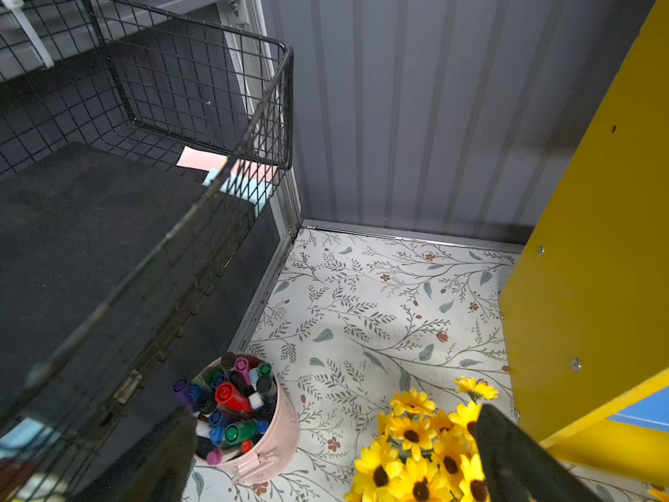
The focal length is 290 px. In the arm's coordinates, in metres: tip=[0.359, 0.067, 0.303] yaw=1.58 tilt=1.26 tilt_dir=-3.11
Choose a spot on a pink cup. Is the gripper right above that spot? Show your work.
Pink cup: at (269, 457)
Where the gripper would land: (349, 498)
Error right in the image ≈ -0.075 m
Error up in the image ≈ 0.034 m
Image right, in the arm's axes = (cos(yaw), sin(yaw)) = (cos(1.58), sin(1.58)) = (-0.009, 1.000)
Image up, in the arm's axes = (-sin(yaw), cos(yaw)) = (-1.000, -0.009)
Move = error right × image right + error up × image up = -0.075 × (-0.009, 1.000) + 0.034 × (-1.000, -0.009) = (-0.033, -0.075) m
New position = tip + move = (0.359, 0.067) + (-0.033, -0.075) = (0.326, -0.008) m
Length of the move = √((-0.033)² + (-0.075)²) = 0.082 m
Lined up (within 0.02 m)? 0.082 ≥ 0.02, so no
